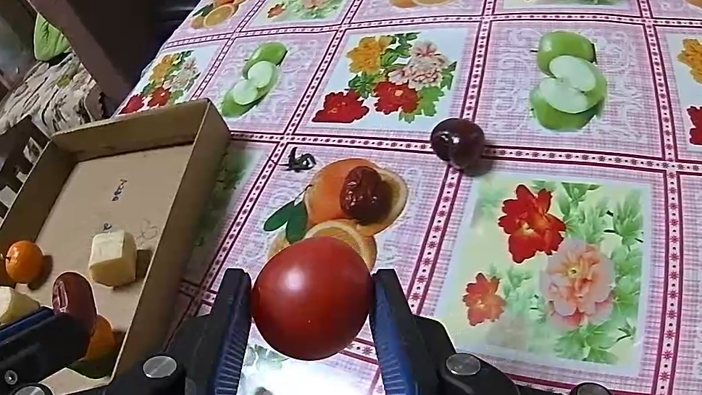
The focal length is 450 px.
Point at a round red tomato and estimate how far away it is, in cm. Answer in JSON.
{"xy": [314, 290], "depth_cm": 10.7}
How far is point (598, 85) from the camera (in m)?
0.22
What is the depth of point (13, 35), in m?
2.68
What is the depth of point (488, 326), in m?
0.17
